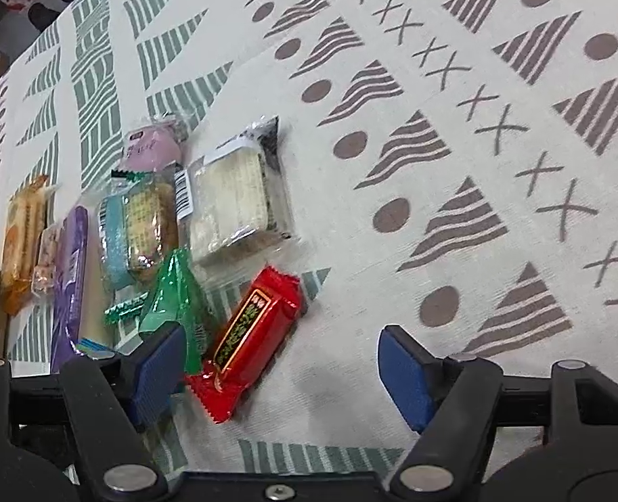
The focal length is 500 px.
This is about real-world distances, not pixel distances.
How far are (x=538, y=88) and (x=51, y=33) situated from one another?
22.79 inches

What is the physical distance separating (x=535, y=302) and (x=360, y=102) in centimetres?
13.4

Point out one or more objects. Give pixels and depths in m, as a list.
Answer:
- red bar [250,332]: 0.208 m

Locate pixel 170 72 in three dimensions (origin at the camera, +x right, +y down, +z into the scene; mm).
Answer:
(-101, -130, 345)

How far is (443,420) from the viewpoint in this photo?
2.96 inches

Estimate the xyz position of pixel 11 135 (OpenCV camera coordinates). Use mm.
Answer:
(-332, -124, 483)

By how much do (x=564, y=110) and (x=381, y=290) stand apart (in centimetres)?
10.6

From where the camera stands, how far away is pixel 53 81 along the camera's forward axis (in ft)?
1.56

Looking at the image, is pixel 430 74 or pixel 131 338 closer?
pixel 430 74

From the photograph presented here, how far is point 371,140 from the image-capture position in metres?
0.23

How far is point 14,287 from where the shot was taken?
1.077 ft

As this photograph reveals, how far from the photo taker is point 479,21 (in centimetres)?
22.3

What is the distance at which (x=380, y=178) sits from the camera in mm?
222

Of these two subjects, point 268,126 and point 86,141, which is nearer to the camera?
point 268,126

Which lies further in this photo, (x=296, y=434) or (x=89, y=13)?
(x=89, y=13)

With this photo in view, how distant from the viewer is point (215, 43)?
0.33 meters

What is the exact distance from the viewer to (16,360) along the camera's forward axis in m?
0.32
